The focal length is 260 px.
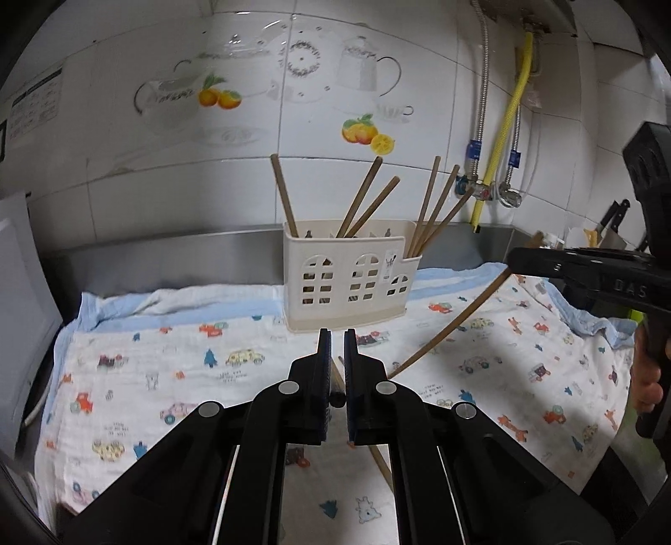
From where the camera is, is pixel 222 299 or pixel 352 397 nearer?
pixel 352 397

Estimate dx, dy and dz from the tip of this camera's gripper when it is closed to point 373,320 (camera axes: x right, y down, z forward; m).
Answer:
(0.053, 0.041, 0.258)

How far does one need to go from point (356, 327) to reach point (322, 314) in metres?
0.059

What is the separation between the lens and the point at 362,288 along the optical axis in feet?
1.142

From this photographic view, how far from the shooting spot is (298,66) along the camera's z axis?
29.6 centimetres

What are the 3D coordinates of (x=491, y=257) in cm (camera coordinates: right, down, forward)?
(42.8, -4.0, 63.1)

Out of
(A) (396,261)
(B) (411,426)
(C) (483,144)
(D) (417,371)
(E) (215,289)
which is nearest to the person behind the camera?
(B) (411,426)

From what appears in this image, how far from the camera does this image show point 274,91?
306mm

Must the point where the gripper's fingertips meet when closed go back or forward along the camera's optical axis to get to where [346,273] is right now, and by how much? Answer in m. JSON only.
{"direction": "forward", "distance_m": 0.196}

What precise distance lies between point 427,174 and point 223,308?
17.48 inches

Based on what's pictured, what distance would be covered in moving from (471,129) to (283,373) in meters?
0.581

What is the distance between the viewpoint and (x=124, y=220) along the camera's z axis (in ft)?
1.002

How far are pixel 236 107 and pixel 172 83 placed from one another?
4.54 inches

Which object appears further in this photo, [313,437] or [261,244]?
[261,244]

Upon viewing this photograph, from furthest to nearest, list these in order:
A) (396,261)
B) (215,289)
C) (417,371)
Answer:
1. (215,289)
2. (396,261)
3. (417,371)

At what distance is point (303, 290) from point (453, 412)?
0.275 meters

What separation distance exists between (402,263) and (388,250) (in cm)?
3.8

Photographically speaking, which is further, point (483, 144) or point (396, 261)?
point (483, 144)

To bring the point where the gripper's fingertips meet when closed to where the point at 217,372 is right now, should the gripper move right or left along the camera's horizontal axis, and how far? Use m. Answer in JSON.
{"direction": "left", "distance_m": 0.146}

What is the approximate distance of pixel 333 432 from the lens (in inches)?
8.93

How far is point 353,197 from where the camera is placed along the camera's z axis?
43.8cm

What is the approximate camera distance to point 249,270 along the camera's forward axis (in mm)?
399

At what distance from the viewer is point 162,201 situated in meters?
0.322

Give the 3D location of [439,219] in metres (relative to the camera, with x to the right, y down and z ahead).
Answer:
(0.221, -0.114, 0.528)

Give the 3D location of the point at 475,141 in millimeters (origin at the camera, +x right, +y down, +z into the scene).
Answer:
(282, -266, 427)

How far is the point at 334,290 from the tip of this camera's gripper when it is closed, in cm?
20.6

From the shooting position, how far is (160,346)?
0.284 meters
